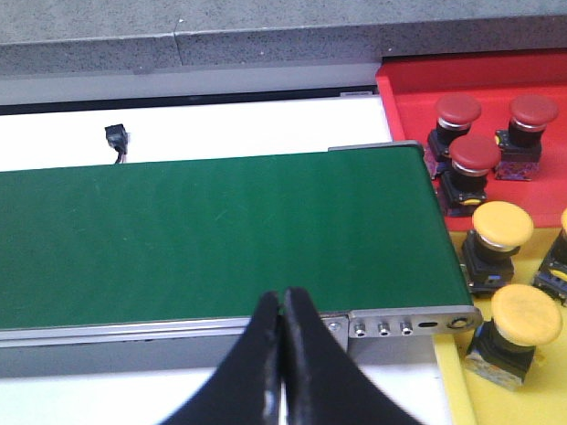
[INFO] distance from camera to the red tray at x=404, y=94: 529 millimetres.
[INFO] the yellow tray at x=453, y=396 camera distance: 282 millimetres.
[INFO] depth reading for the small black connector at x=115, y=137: 495 millimetres.
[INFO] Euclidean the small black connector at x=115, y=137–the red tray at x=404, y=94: 333 millimetres.
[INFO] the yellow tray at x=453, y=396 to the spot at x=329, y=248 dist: 118 millimetres.
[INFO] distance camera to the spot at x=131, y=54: 486 millimetres.
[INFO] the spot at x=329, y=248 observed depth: 311 millimetres.
